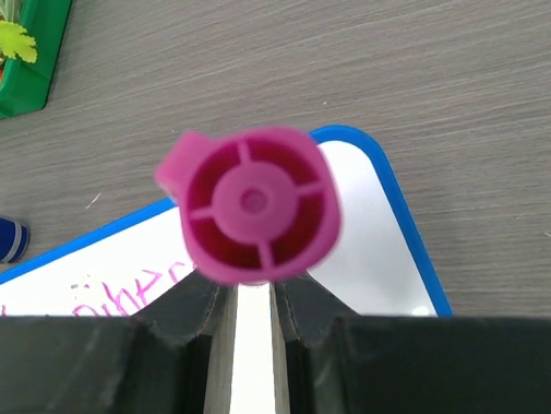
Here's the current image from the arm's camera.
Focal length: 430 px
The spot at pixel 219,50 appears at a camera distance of 40.9 cm.
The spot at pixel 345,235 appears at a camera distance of 17.7 cm.
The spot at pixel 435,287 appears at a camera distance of 17.4 cm.
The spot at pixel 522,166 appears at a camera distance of 26.9 cm.
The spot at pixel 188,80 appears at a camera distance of 41.7 cm.
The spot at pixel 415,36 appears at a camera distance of 32.4 cm.
